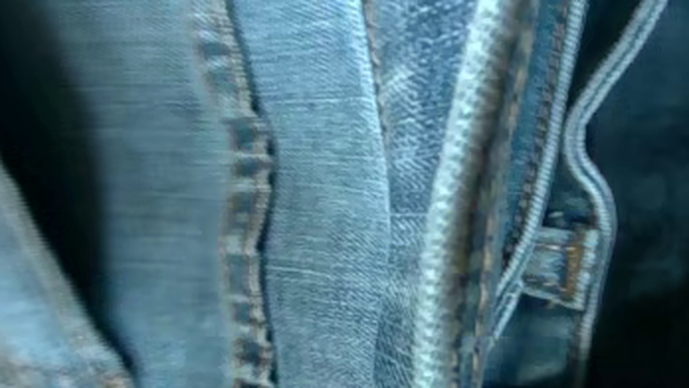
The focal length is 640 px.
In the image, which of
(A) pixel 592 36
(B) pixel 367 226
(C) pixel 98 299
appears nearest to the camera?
(A) pixel 592 36

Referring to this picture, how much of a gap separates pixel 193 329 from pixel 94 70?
7.7 centimetres

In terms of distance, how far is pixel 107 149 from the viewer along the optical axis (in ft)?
0.65

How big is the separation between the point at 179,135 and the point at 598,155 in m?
0.12

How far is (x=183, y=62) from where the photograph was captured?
184 millimetres

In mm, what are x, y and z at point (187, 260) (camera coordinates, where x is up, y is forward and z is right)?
(-19, 191, -44)

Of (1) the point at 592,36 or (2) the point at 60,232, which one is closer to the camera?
(1) the point at 592,36

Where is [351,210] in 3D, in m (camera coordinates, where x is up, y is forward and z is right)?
(-0.005, 0.171, 0.002)

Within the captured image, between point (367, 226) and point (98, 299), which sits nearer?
point (367, 226)

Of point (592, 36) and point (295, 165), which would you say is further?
point (295, 165)

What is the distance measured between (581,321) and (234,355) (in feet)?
0.33

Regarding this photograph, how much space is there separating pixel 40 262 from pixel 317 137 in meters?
0.08

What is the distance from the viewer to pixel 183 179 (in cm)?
19.2

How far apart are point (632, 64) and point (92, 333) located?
15.3 centimetres

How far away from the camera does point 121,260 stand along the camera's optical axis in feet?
0.64

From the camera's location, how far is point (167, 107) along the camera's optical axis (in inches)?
7.45

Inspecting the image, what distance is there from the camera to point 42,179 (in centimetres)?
20.0

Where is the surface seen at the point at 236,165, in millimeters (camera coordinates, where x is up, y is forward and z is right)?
(8, 186, -29)

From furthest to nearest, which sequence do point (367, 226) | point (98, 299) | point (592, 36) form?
point (98, 299) → point (367, 226) → point (592, 36)

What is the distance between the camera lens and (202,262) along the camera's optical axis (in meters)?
0.19

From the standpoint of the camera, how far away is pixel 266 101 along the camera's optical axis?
178 millimetres

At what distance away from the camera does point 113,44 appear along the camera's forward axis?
0.19m

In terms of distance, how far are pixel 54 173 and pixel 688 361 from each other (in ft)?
0.58
